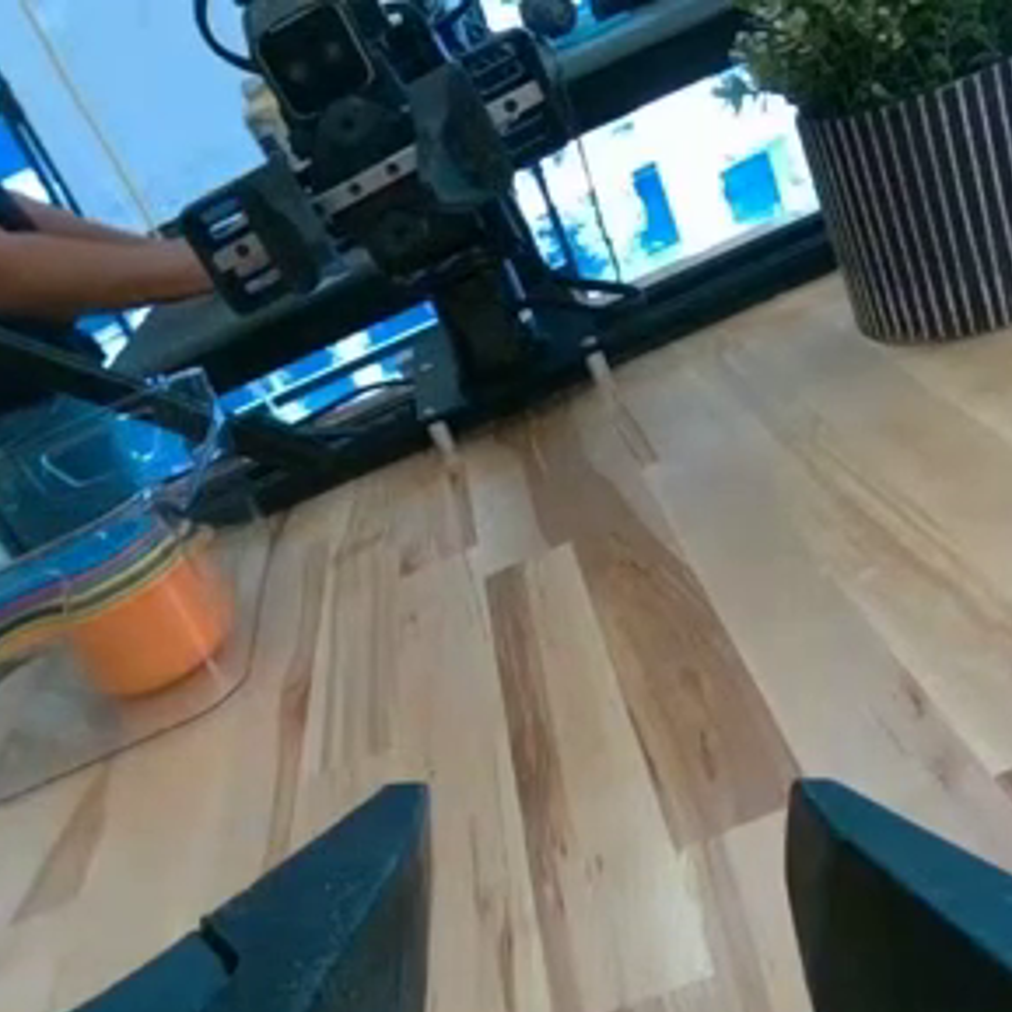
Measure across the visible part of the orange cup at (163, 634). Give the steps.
Real size: about 4.7 cm
Opposite edges: (133, 592), (191, 671)
Size in the image = sqrt((191 - 133)^2 + (671 - 592)^2) = 98 px
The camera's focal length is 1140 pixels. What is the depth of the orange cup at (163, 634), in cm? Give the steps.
Depth = focal length * real size / size in the image = 1140 * 4.7 / 98 = 54.7 cm
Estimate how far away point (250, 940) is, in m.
0.072
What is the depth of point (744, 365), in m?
0.635
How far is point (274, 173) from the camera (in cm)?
52.1
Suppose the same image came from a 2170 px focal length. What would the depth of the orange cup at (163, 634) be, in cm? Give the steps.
Depth = focal length * real size / size in the image = 2170 * 4.7 / 98 = 104.1 cm
